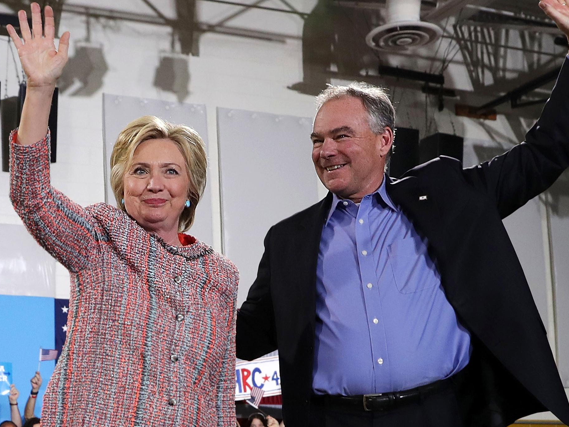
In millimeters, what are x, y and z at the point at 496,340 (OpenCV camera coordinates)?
(575, 346, 2207)

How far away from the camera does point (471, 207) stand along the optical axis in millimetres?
2376

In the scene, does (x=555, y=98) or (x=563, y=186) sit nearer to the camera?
(x=555, y=98)

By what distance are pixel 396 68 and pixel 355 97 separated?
6.48 metres

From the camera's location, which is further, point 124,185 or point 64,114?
point 64,114

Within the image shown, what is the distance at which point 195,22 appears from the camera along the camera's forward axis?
324 inches

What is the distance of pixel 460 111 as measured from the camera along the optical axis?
9.33 meters

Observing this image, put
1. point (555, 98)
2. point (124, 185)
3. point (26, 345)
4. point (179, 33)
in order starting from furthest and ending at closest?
point (179, 33), point (26, 345), point (555, 98), point (124, 185)

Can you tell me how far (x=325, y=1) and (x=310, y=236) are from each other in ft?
22.5

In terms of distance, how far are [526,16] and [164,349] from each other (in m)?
8.54

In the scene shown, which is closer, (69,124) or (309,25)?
(69,124)

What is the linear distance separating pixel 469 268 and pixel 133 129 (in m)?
1.02

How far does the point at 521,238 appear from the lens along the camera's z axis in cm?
909

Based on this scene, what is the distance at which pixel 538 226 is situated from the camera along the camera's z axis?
9.19 metres

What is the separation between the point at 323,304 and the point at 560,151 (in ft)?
2.70

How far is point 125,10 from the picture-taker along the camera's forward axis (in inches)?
311

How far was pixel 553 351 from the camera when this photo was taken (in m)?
9.29

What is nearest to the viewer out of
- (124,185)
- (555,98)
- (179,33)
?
(124,185)

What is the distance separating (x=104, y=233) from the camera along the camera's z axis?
1.85 m

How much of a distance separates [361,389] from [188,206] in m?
0.70

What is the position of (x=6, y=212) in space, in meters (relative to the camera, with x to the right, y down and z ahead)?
(-2.42, -0.01, 7.07)

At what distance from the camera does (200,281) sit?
1949 mm

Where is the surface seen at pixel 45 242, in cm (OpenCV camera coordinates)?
(-51, 6, 172)
